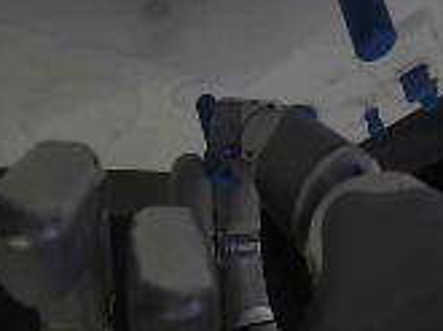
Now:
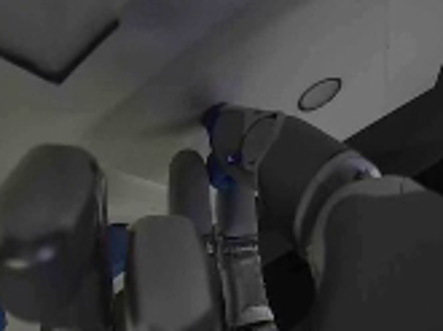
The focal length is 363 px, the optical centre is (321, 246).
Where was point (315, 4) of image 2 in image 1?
out of view
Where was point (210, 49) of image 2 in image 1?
out of view
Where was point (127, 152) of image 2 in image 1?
out of view
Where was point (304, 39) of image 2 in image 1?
out of view
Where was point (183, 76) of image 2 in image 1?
out of view
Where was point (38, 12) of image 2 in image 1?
out of view
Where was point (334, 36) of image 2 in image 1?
out of view
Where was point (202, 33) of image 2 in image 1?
out of view
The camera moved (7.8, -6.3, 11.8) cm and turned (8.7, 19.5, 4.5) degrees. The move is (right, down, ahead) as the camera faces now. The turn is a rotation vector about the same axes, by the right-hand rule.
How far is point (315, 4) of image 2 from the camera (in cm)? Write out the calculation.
Same point in image 1: out of view, so can't triangulate
Depth ≈ 10.3 cm
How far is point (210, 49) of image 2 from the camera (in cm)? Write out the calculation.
Same point in image 1: out of view, so can't triangulate
Depth ≈ 9.9 cm
